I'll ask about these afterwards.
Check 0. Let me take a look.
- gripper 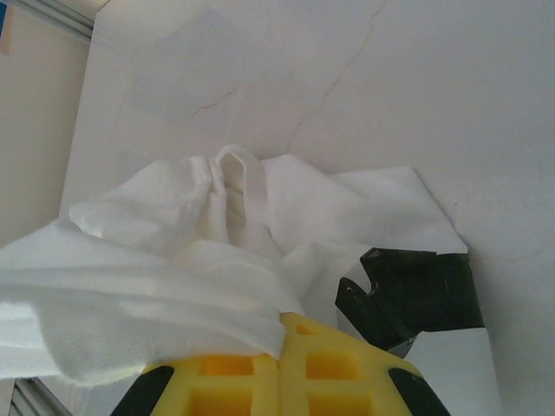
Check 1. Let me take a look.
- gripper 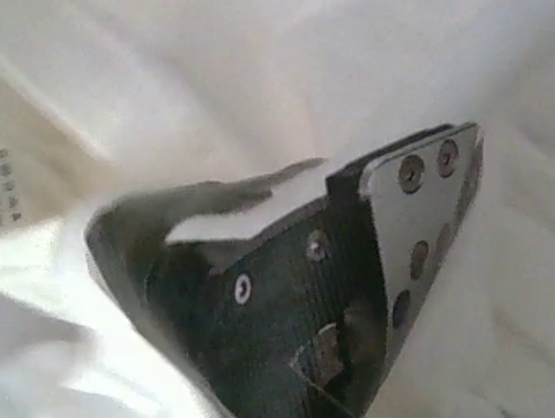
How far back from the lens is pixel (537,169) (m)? Roughly 0.241m
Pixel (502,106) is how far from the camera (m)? Roughly 0.252m
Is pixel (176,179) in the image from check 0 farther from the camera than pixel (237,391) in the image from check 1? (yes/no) Yes
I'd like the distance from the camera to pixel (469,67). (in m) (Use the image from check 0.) Roughly 0.208m
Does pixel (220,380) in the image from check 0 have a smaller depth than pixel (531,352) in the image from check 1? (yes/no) Yes
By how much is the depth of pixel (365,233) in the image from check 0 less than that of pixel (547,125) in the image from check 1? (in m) 0.039m
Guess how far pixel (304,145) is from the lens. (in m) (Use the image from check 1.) Roughly 0.296m
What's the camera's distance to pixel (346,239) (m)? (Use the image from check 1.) Roughly 0.072m
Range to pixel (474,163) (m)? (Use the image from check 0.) Roughly 0.198m
